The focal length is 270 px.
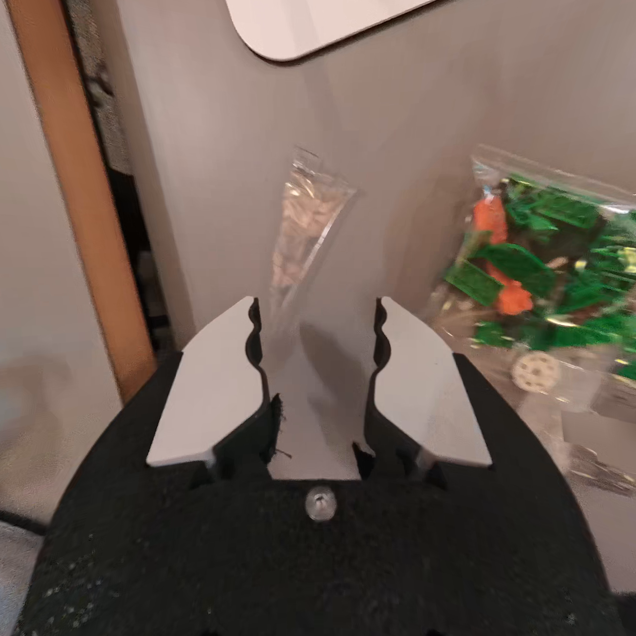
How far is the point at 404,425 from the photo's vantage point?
0.222 feet

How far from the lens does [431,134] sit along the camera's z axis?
0.158m

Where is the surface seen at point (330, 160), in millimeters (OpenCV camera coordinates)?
(7, -97, 163)

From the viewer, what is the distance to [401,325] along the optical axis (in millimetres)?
105

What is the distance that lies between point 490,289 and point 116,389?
0.728ft

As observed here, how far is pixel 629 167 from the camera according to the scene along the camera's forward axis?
15.5 centimetres

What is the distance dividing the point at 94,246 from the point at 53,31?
10.6 cm

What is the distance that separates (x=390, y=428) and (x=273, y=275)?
0.133m

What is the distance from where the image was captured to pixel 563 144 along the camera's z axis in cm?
15.4

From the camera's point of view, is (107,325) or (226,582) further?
(107,325)

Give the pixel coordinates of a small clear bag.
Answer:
[306, 220]

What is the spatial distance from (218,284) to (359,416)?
0.447 feet

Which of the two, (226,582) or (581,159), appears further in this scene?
(581,159)

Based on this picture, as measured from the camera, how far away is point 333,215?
169 mm

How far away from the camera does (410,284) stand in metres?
0.175

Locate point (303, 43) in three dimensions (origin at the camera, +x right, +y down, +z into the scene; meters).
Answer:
(-0.008, -0.153, 0.149)

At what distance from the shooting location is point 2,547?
151mm

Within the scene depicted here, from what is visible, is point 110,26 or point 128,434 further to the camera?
point 110,26
